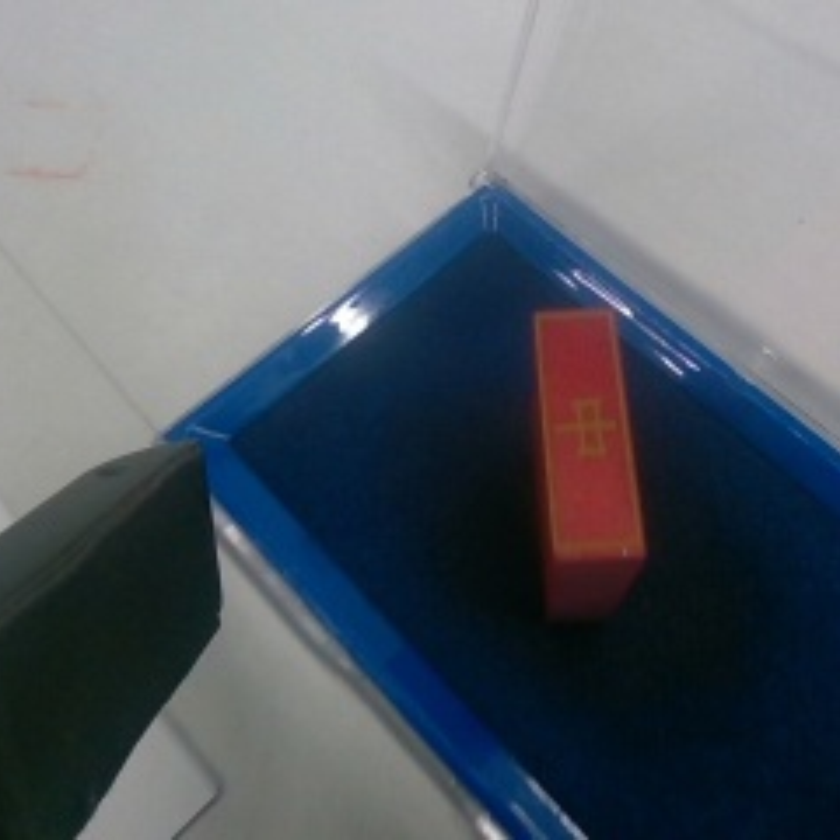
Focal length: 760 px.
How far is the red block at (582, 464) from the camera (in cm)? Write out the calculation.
Real size: about 1.1 cm
Edge pixels: (541, 466), (636, 462)
Size in the image = sqrt((636 - 541)^2 + (466 - 462)^2) = 95 px
Depth = focal length * real size / size in the image = 760 * 1.1 / 95 = 8.8 cm
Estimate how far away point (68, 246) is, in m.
0.174
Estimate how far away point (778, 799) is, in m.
0.111
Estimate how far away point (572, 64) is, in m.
0.196
